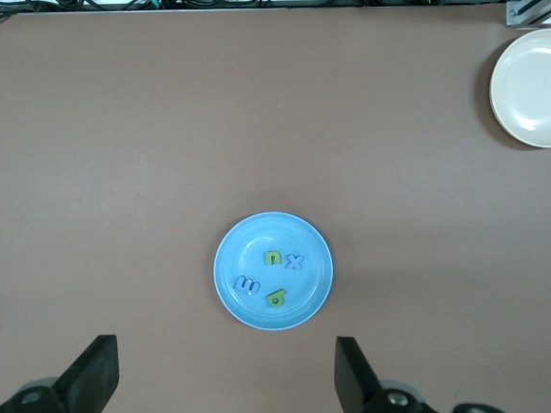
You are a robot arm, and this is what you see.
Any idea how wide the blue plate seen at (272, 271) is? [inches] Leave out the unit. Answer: 7.9
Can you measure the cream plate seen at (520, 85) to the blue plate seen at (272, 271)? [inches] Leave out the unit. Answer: 21.2
